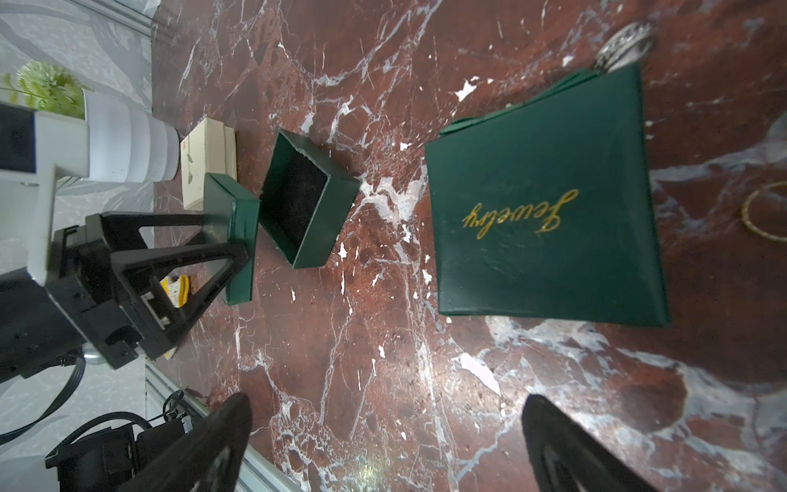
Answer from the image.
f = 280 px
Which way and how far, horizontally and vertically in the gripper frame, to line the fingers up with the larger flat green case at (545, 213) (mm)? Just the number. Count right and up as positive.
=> [64, 50]
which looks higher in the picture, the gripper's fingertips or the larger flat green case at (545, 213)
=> the larger flat green case at (545, 213)
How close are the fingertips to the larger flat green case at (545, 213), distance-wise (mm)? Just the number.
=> 91
